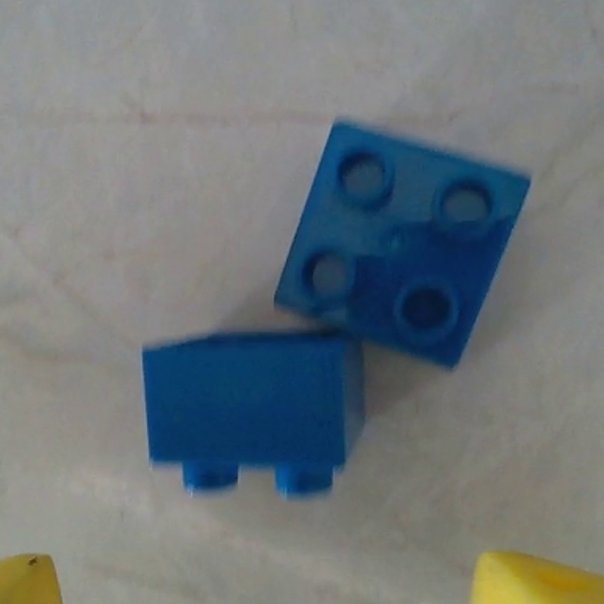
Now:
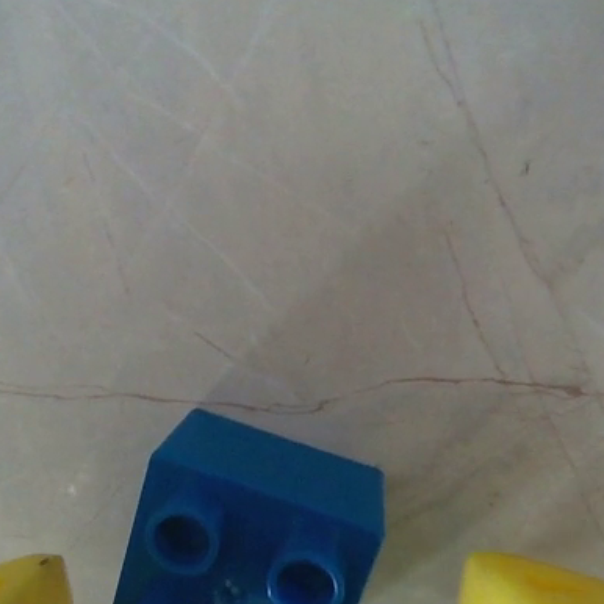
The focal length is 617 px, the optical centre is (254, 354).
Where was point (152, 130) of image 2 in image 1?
out of view
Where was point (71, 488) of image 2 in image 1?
[223, 205]
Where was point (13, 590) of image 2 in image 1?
on the gripper
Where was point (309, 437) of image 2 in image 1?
[439, 146]
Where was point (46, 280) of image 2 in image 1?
[227, 19]
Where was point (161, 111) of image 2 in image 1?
out of view
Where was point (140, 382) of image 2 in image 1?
[296, 104]
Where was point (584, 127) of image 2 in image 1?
out of view
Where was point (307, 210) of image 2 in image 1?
out of view
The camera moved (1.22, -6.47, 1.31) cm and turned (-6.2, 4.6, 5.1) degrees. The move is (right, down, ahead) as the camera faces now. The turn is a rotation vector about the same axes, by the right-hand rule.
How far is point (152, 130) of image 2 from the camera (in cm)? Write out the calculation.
Match in image 1: out of view, so can't triangulate
Depth by eye ~ 8.9 cm
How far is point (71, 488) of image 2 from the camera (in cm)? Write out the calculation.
Match in image 1: (223, 205)
Lens distortion: small
Corrected for the turn = (223, 205) rotated by (6.2, -4.6, -5.1) degrees = (154, 136)
Disparity in y = 136 - 488 = -352 px
Pixels from centre = 136 - 354 = -218 px
Depth = (focal length * move down - pixels from centre * move ahead) / disparity = (617 * (-6.47) - (-218) * 1.31) / (-352) = (-3991.99 - (-285.58)) / (-352) = -3706.41 / (-352) = 10.5 cm
